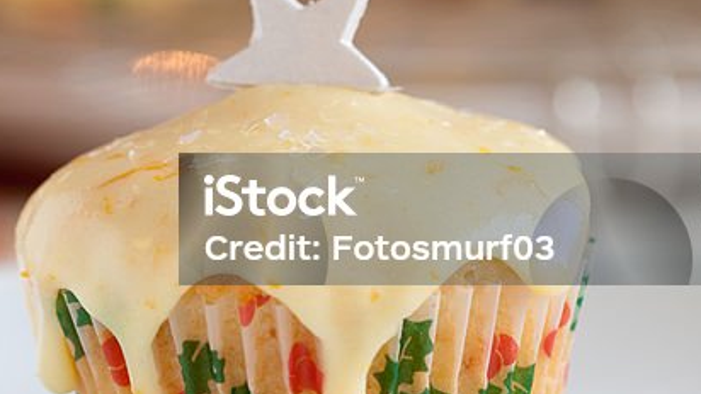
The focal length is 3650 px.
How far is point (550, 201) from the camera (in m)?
0.44
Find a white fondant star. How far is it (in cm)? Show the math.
Pixel: (303, 41)
Opposite edges: (211, 68), (354, 34)
Span in pixels = √((354 − 211)² + (68 − 34)²) = 147 px
True span ≈ 1.8 cm
Distance from the camera = focal length × true span / span in pixels = 3650 × 1.8 / 147 = 44.7 cm
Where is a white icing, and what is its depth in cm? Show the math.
Pixel: (138, 242)
Opposite edges: (33, 320), (540, 133)
Span in pixels = √((540 − 33)² + (320 − 133)²) = 540 px
True span ≈ 6.5 cm
Distance from the camera = focal length × true span / span in pixels = 3650 × 6.5 / 540 = 43.9 cm
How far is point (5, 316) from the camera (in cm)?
48.8
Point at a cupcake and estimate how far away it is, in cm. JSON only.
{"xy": [300, 348], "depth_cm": 43.5}
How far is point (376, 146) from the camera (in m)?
0.43
